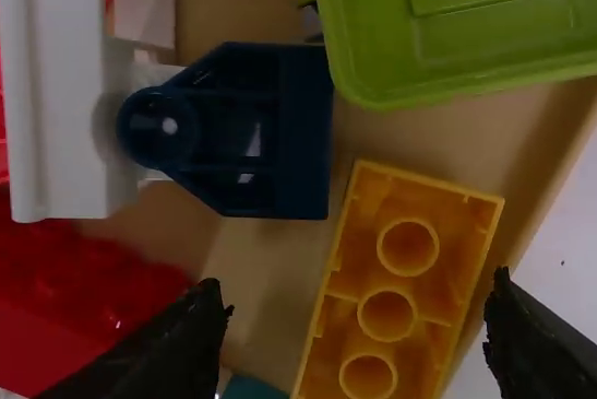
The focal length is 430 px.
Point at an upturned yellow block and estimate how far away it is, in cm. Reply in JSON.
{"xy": [387, 313], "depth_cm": 9.5}
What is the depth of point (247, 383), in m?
0.122
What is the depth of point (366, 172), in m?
0.094
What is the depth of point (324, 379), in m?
0.097
